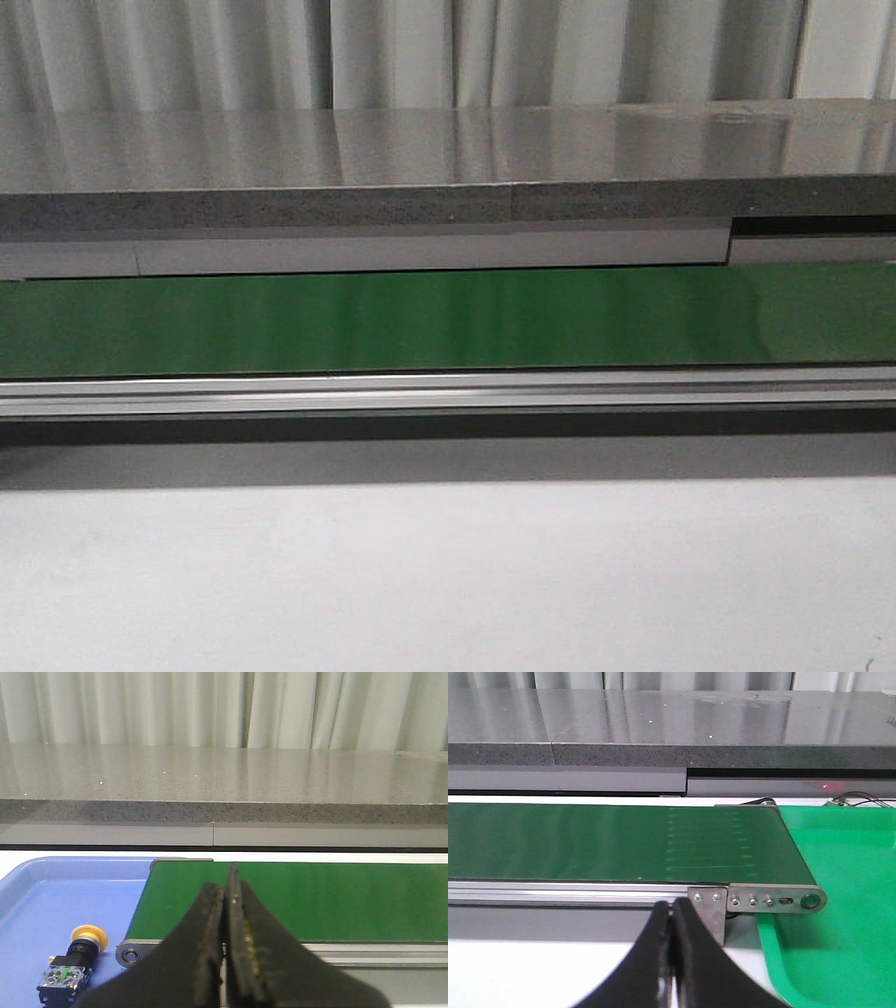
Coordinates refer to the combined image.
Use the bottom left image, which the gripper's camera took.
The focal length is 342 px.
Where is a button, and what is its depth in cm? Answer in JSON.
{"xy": [72, 965], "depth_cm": 32.7}
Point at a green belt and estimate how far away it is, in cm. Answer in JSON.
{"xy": [315, 897], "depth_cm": 37.1}
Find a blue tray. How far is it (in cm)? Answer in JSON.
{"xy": [42, 882], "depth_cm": 50.8}
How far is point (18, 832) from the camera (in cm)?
60.0
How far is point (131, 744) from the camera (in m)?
1.12
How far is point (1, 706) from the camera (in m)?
1.05
